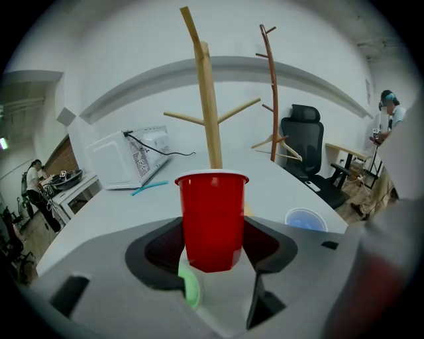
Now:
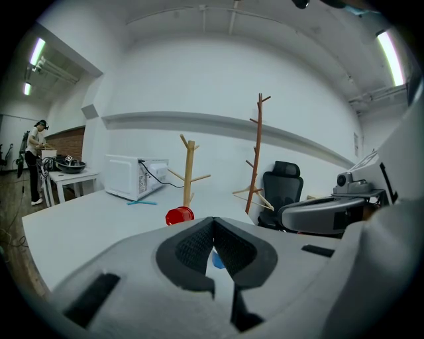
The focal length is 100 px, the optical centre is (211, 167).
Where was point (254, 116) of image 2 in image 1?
[259, 51]
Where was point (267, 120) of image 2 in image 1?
[275, 56]
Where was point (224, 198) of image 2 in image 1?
[245, 154]
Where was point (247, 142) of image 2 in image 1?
[256, 85]
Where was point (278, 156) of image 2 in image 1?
[292, 99]
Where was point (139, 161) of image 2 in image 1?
[125, 134]
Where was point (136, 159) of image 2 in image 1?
[121, 132]
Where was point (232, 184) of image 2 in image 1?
[247, 138]
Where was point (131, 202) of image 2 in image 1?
[136, 190]
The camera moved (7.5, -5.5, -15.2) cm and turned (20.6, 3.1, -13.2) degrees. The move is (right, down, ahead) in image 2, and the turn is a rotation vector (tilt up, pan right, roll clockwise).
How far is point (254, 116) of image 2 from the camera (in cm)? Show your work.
In image 1: (259, 51)
Lens distortion: too large to triangulate
Depth by eye ≈ 89.9 cm
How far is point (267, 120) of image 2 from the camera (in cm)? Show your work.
In image 1: (275, 56)
Lens distortion: too large to triangulate
Depth by eye ≈ 90.0 cm
